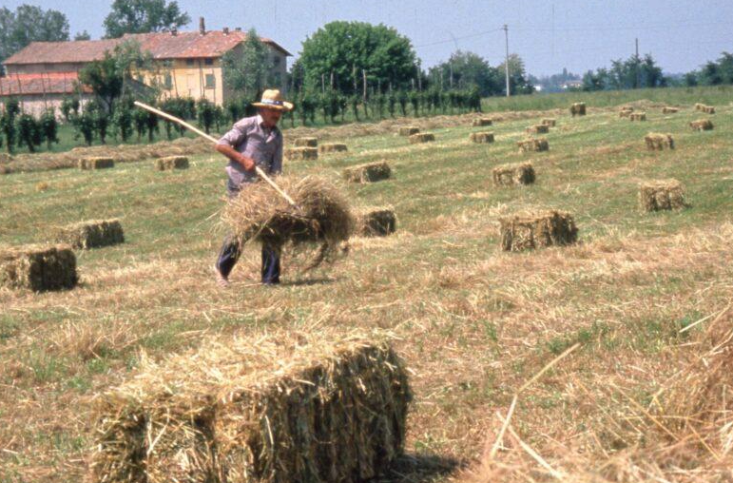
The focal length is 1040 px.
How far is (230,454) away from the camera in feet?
16.4

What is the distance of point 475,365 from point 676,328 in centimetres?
168

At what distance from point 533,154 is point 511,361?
2609 cm

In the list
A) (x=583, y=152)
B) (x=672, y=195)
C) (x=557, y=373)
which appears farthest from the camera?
(x=583, y=152)

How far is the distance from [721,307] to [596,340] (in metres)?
0.98

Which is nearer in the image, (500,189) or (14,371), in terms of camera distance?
(14,371)

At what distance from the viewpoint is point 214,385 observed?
5.12 metres

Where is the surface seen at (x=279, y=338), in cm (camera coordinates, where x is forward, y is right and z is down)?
(585, -49, 55)

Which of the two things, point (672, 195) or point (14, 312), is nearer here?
point (14, 312)

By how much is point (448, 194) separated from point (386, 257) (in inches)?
385

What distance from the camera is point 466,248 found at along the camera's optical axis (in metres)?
15.3

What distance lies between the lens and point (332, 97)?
243 feet

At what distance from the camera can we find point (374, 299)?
10994mm

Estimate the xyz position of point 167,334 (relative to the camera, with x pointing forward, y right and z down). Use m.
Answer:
(9.27, -1.77, 0.83)

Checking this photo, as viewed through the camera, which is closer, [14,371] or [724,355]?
[724,355]

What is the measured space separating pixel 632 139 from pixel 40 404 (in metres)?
30.8

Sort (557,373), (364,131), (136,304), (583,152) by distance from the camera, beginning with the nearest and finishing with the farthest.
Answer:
(557,373) → (136,304) → (583,152) → (364,131)

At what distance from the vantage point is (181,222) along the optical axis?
73.8ft

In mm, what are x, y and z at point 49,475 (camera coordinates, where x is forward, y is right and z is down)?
(5952, -1817, 1345)

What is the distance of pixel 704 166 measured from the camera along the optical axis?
1037 inches

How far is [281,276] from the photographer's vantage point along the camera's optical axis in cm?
1291

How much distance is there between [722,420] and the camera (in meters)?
4.42

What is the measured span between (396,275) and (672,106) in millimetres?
63153
